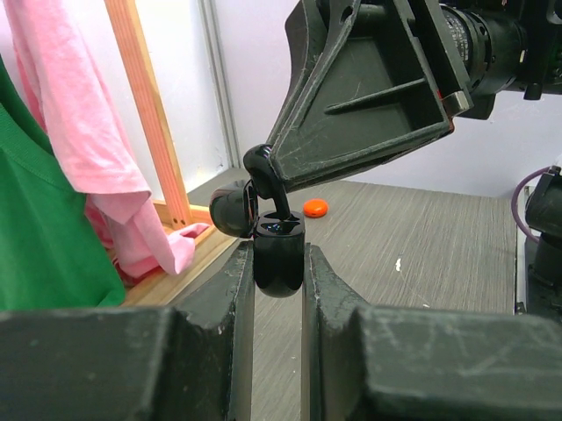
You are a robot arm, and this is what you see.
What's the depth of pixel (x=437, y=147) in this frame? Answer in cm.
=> 73.0
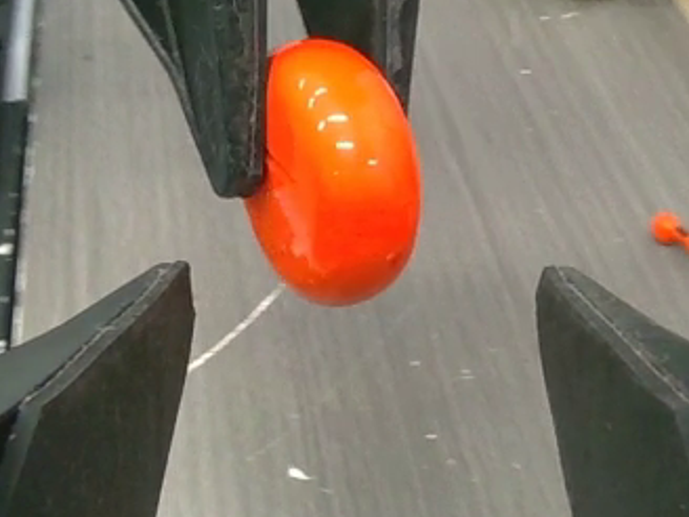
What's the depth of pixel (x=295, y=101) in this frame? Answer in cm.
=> 13.6
